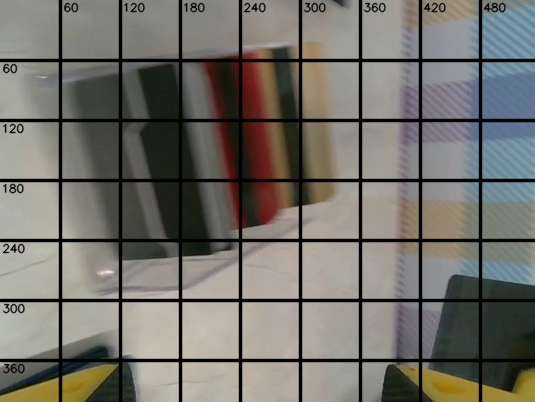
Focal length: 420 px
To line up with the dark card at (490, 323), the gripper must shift right.
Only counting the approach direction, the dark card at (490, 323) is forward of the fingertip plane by 5 centimeters.
